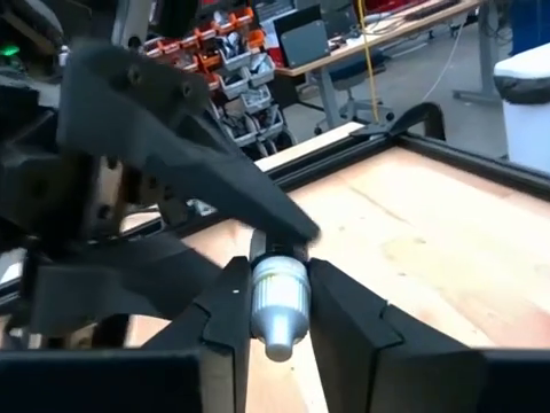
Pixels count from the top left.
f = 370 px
depth of the small bottle seen at (279,301)
=> Approx. 0.09 m
what is distance of pixel (262,33) to the camera
=> Approx. 2.11 m
Depth-wise, pixel (166,257) or pixel (284,49): which comes first?
=> Pixel (166,257)
Work out how far pixel (423,48) is from the camera's viewpoint.
=> Approx. 4.56 m
depth of pixel (370,294)
=> Approx. 0.08 m
